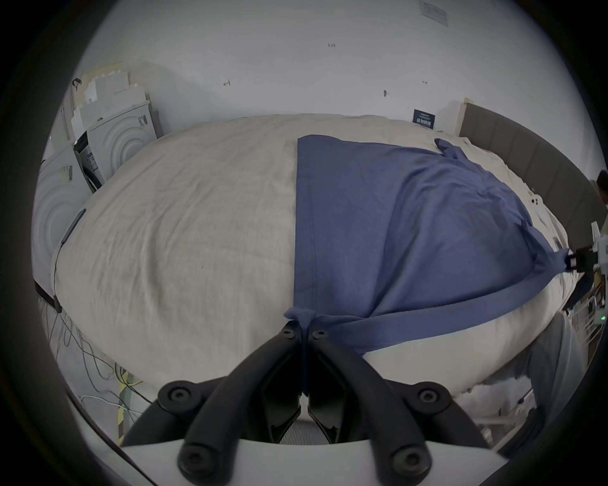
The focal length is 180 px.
range the surface at 217,132 to the surface at 220,359 - 78.7 centimeters
the surface at 385,214 z distance from camera - 20.6 centimeters
the surface at 451,206 to the surface at 378,276 depth separation - 6.5 centimeters
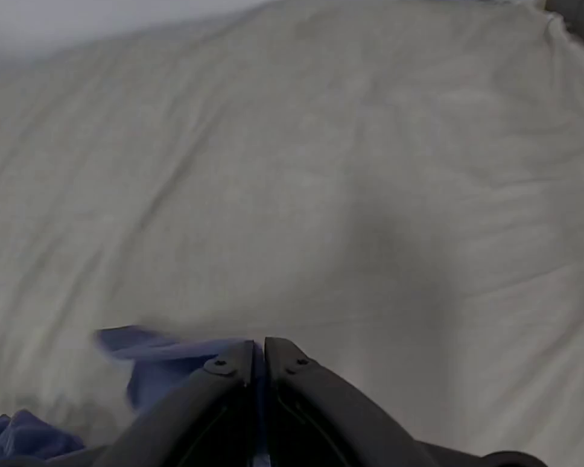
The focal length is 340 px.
range the surface at 491,58 to the surface at 263,295 - 49.6 centimeters
the surface at 478,2 z distance from camera - 59.5 centimeters
the surface at 423,204 to the surface at 318,403 depth separation - 25.0 centimeters
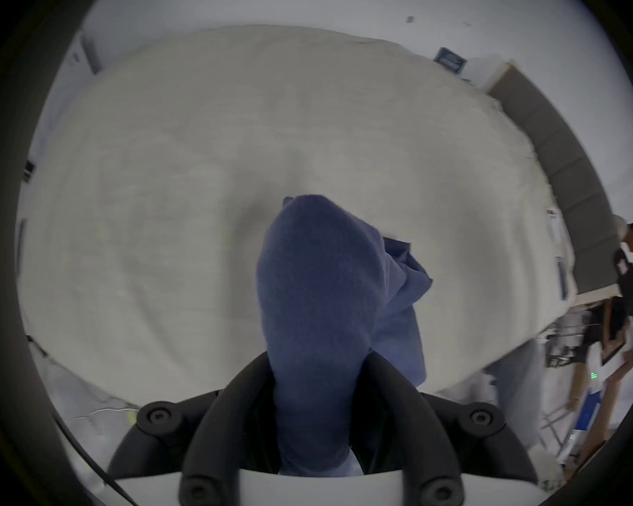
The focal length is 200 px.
range the surface at 264,123 to the surface at 202,361 - 31.6 centimeters
the surface at 428,365 z distance from camera - 21.1 centimeters
the surface at 196,146 to the surface at 260,335 depth separation - 3.6 centimeters
